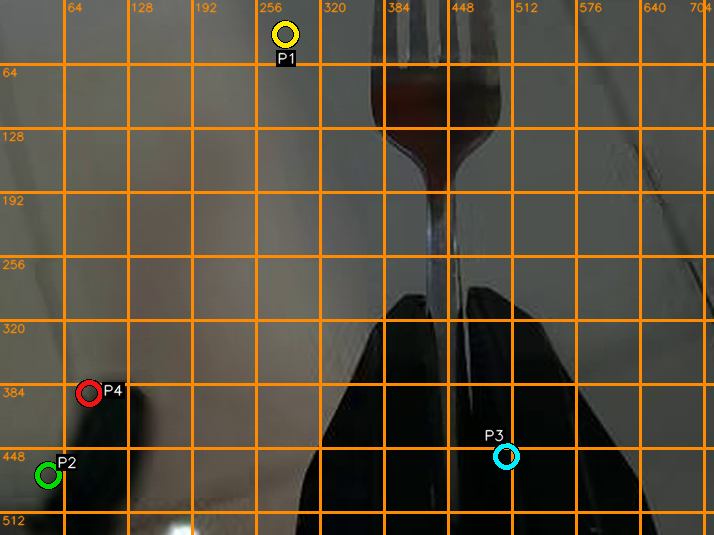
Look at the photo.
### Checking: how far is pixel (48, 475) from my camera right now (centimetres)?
71.5

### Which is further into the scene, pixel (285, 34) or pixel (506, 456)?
pixel (285, 34)

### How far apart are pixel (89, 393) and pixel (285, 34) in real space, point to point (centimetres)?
41.0

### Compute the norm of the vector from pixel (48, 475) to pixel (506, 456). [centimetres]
72.7

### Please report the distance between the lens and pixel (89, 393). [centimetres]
72.1

